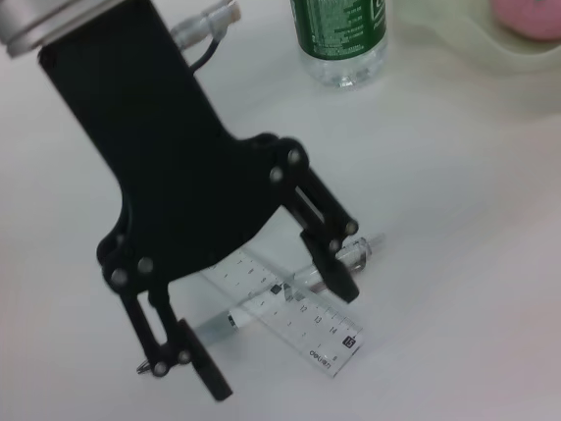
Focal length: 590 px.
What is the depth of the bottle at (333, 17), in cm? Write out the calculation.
Actual size ≈ 5.6 cm
Endpoints: (294, 19), (384, 15)
Apparent size = √((384 - 294)² + (19 - 15)²) = 90 px
Depth = focal length × actual size / apparent size = 590 × 5.6 / 90 = 36.7 cm
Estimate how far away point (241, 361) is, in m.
0.307
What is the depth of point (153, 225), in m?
0.203
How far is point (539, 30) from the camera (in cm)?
37.5
